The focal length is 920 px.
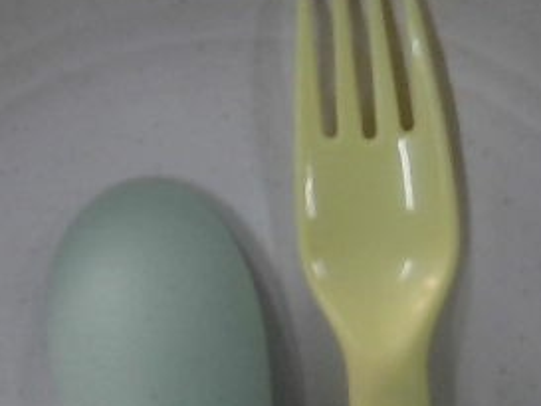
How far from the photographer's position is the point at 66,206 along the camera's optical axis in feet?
0.50

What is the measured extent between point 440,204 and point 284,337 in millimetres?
33

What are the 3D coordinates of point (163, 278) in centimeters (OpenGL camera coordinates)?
(-1.6, -1.2, -14.2)

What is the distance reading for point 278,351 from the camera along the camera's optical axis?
0.15 metres

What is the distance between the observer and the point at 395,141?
5.52 inches

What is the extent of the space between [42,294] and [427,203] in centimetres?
6.5

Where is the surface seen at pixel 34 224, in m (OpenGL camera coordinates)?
(-0.038, -0.004, -0.153)

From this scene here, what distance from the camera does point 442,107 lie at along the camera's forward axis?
0.455 feet

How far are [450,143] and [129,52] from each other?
5.1 cm

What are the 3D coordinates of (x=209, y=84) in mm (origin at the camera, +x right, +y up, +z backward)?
(-9, 18, -146)

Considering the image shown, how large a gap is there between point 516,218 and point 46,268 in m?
0.08

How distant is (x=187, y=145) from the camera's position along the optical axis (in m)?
0.15

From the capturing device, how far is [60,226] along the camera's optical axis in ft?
0.50

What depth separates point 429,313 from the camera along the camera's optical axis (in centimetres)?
14.0

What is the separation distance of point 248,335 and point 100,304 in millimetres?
23

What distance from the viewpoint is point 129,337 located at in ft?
0.46

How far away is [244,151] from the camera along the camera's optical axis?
0.15m

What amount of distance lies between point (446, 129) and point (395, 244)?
19 mm
